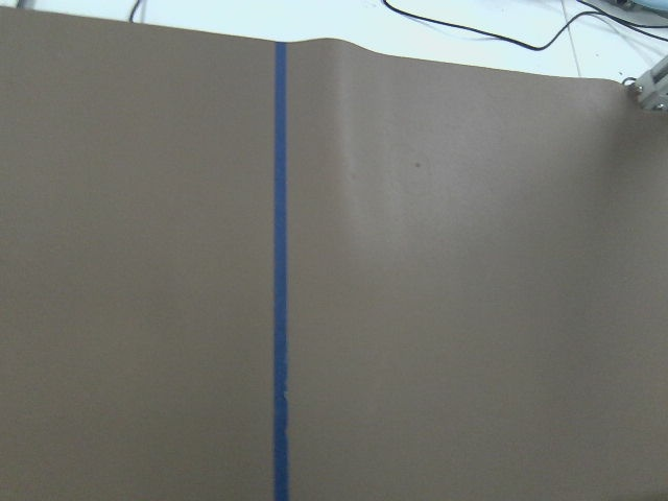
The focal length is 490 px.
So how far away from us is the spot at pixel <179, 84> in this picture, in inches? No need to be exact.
Approximately 16 in.
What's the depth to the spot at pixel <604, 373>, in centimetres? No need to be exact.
The camera is 39 cm from the spot at pixel <604, 373>.
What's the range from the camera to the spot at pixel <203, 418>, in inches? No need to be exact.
I'd estimate 13 in.
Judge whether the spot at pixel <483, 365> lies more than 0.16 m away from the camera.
yes
